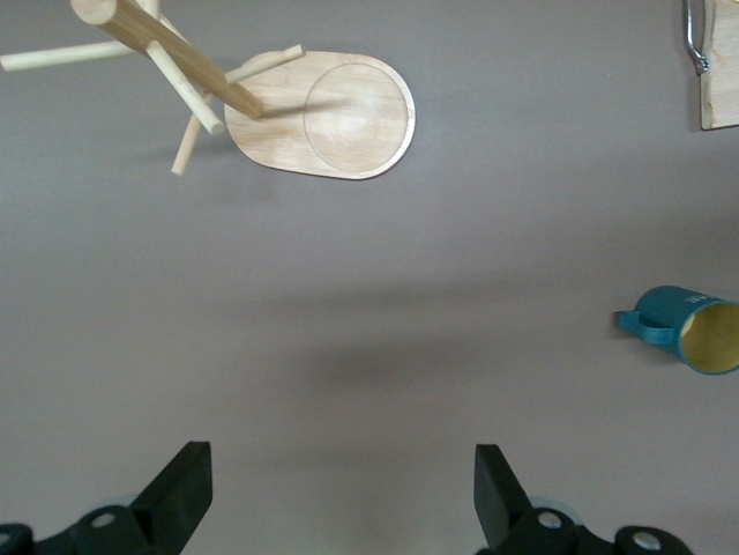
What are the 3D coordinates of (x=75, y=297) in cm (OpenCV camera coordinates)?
(-37.9, 1.9, 56.6)

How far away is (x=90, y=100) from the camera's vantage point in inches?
20.48

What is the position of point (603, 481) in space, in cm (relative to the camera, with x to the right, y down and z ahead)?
(30.7, 26.5, 59.2)

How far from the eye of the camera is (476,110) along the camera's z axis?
51.0 cm

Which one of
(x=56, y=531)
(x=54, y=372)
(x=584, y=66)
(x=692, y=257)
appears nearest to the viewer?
(x=584, y=66)

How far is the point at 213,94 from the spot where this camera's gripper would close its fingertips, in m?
0.35

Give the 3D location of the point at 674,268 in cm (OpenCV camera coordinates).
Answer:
(36.6, -1.7, 53.8)

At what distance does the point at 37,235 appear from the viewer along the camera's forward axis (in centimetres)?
55.2

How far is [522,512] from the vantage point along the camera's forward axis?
112 millimetres

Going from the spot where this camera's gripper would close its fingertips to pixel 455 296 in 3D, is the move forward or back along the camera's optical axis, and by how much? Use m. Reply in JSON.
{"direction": "forward", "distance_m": 0.387}

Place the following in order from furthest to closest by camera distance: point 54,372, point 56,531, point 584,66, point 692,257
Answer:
point 56,531 → point 54,372 → point 692,257 → point 584,66

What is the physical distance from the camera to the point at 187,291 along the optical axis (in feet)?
1.84

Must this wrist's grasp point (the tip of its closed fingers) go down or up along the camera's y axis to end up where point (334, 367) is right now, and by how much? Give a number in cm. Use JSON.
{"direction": "down", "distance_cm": 4.6}

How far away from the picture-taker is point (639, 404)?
1.874 feet

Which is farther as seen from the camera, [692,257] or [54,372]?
[54,372]

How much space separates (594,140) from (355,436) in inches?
18.38

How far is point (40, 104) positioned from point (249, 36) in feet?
0.86

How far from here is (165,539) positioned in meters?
0.12

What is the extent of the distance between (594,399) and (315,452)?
369 millimetres

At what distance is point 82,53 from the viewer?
0.28 meters

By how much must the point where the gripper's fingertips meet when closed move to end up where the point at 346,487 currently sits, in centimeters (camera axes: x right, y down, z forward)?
(-2.5, 21.5, 44.0)

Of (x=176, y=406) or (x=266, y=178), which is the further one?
(x=176, y=406)

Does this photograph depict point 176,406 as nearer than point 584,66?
No

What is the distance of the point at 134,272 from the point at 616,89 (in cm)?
61.1

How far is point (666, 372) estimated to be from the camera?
1.847 ft

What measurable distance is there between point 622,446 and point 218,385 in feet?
1.76

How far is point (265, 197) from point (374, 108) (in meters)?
0.17
